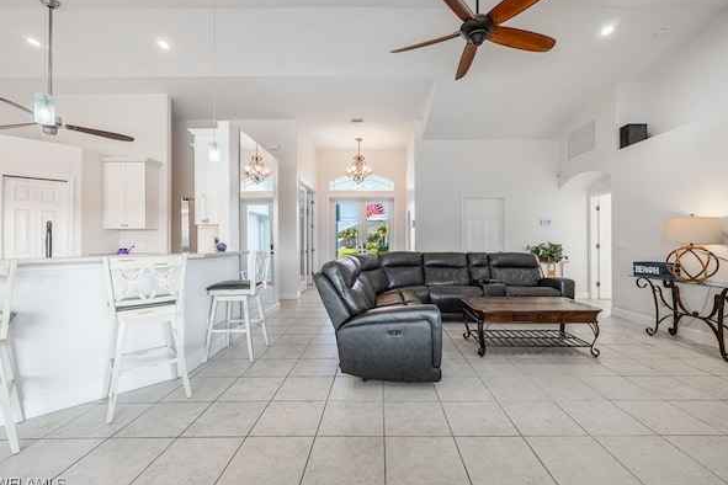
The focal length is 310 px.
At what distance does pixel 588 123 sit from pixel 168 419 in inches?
272

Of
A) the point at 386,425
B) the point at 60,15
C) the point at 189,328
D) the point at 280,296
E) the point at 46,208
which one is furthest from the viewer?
the point at 280,296

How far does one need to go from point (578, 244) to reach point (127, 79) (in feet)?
27.7

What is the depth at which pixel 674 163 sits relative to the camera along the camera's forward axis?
12.3ft

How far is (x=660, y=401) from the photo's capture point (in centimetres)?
220

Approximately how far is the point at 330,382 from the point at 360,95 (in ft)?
14.7

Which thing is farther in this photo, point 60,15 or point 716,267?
point 60,15

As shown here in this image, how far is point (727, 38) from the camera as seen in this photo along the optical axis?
134 inches

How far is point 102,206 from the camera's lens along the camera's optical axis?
511 cm

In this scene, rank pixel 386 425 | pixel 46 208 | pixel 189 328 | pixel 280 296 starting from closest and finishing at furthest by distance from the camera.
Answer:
pixel 386 425
pixel 189 328
pixel 46 208
pixel 280 296

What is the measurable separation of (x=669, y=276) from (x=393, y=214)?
5996 millimetres

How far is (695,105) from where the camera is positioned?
12.3 feet

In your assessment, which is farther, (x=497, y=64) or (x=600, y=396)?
(x=497, y=64)

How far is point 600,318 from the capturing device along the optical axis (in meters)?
4.60

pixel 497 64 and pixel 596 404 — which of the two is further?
pixel 497 64

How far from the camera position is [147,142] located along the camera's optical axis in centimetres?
520

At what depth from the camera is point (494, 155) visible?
629 cm

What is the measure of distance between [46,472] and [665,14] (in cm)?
694

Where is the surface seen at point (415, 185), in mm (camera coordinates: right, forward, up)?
(1102, 6412, 1213)

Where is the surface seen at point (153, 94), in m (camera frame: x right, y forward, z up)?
(-3.50, 5.21, 2.48)

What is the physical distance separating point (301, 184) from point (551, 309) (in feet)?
17.6

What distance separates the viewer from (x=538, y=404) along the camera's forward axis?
219cm

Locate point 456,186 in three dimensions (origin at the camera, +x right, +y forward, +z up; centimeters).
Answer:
(195, 636, 118)
